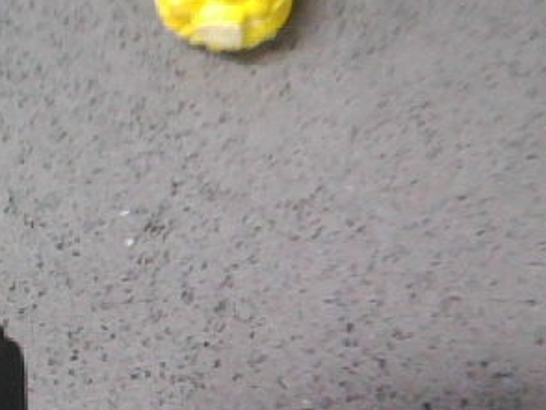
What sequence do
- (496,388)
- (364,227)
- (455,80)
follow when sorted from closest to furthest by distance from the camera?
1. (496,388)
2. (364,227)
3. (455,80)

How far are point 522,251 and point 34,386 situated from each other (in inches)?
6.39

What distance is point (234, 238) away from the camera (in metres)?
0.308

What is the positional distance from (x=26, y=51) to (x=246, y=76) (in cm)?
8.1

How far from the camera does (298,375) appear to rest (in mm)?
290

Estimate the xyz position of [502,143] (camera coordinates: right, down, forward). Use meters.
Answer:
(0.081, -0.022, 0.321)

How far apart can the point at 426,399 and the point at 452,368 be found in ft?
0.043

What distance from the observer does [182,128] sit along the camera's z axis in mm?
324

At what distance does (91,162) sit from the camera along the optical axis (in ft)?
1.047

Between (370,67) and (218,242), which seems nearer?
(218,242)

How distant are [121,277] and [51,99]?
0.073 m

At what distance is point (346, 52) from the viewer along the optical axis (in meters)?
0.336

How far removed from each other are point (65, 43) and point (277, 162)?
0.092m

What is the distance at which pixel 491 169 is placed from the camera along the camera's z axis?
1.040ft

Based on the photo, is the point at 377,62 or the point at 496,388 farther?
the point at 377,62

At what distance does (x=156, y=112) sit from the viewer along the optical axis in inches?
12.86

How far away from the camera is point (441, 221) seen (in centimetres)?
31.0

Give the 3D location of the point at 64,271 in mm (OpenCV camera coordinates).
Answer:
(-68, 22, 304)

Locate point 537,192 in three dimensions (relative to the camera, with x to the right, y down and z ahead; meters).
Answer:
(0.091, -0.005, 0.313)

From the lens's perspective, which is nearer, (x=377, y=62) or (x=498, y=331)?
(x=498, y=331)

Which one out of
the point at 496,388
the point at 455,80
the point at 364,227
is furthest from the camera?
the point at 455,80

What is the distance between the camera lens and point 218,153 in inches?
12.62

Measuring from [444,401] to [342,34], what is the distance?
0.138 meters
